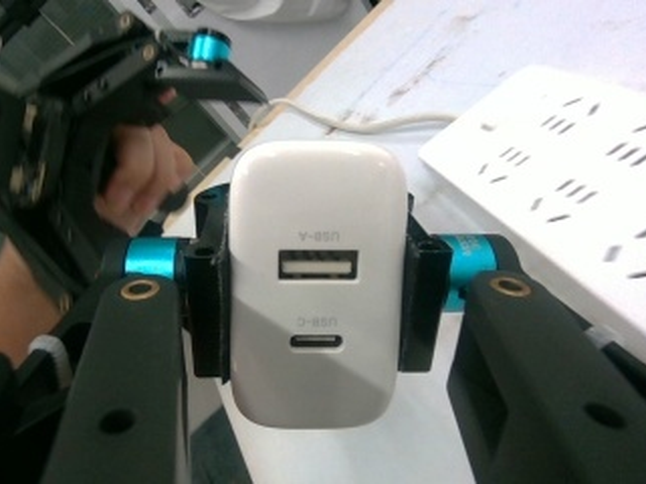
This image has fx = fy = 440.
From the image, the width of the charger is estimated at 0.033 m.
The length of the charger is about 0.059 m.
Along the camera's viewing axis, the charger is 0.087 m out.
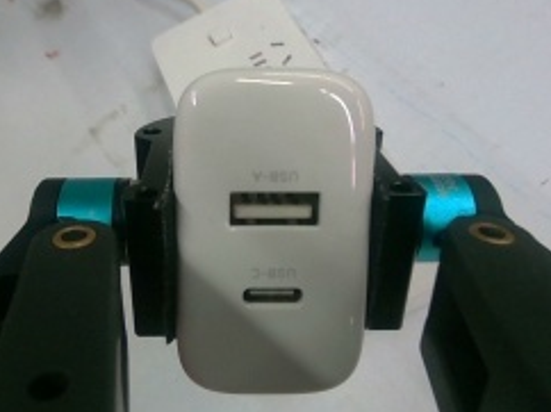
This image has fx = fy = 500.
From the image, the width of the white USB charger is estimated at 0.033 m.
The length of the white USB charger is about 0.059 m.
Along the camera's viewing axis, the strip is 0.301 m out.
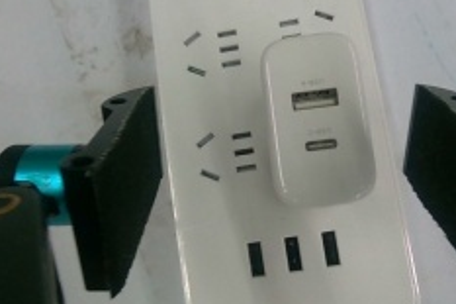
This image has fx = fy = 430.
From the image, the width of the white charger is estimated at 0.025 m.
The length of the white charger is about 0.046 m.
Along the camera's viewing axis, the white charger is 0.113 m out.
